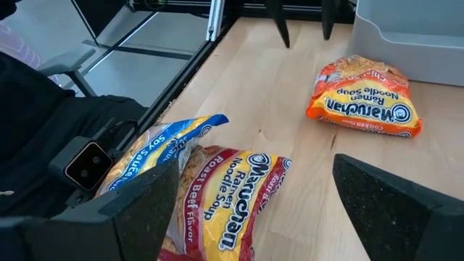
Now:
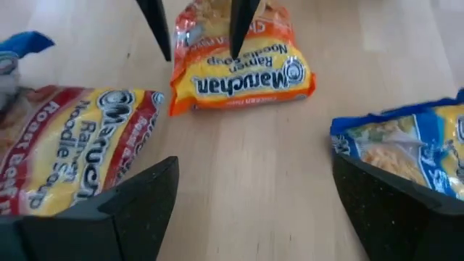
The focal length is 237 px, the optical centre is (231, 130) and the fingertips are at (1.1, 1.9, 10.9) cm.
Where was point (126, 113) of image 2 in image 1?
[265, 170]
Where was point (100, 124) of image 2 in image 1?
[248, 174]
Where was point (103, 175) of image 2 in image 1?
[251, 208]
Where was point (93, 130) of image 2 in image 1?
[243, 177]
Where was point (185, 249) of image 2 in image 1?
out of view
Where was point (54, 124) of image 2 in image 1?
[220, 170]
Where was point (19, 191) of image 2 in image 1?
[198, 207]
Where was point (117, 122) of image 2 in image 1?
[259, 174]
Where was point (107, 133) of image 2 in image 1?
[254, 180]
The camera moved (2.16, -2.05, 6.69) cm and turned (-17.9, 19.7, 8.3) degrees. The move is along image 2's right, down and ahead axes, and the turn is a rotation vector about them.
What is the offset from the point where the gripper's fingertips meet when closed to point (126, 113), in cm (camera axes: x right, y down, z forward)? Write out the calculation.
Same point in image 1: (265, 170)
Lens distortion: small
With the camera's turn undone = (265, 170) rotated by (17.9, -19.7, -8.3) degrees = (182, 96)
Parallax in x = 182 - 126 = 56 px
Pixels from centre = 182 - 231 = -49 px
Depth = (focal length × move right - pixels from centre × move ahead) / parallax = (237 × 2.16 - (-49) × 6.69) / 56 = (511.92 - (-327.81)) / 56 = 839.73 / 56 = 15.0 cm
Right of the camera = (x - centre x) × depth / focal length = (126 - 231) × 15.0 / 237 = -6.6 cm
Down from the camera = (y - centre y) × depth / focal length = (113 - 130) × 15.0 / 237 = -1.1 cm
Offset = (right, down, depth) - fingertips = (-6.6, -1.1, 15.0) - (1.1, 1.9, 10.9) = (-7.7, -3.0, 4.1) cm
Between the fingers? no
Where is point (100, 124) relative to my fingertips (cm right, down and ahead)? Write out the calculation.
Same point in image 1: (248, 174)
Lens distortion: small
With the camera's turn undone = (248, 174) rotated by (17.9, -19.7, -8.3) degrees = (166, 102)
Parallax in x = 166 - 100 = 66 px
Pixels from centre = 166 - 231 = -65 px
Depth = (focal length × move right - pixels from centre × move ahead) / parallax = (237 × 2.16 - (-65) × 6.69) / 66 = (511.92 - (-434.85)) / 66 = 946.77 / 66 = 14.3 cm
Right of the camera = (x - centre x) × depth / focal length = (100 - 231) × 14.3 / 237 = -7.9 cm
Down from the camera = (y - centre y) × depth / focal length = (124 - 130) × 14.3 / 237 = -0.4 cm
Offset = (right, down, depth) - fingertips = (-7.9, -0.4, 14.3) - (1.1, 1.9, 10.9) = (-9.0, -2.3, 3.4) cm
Between the fingers? no
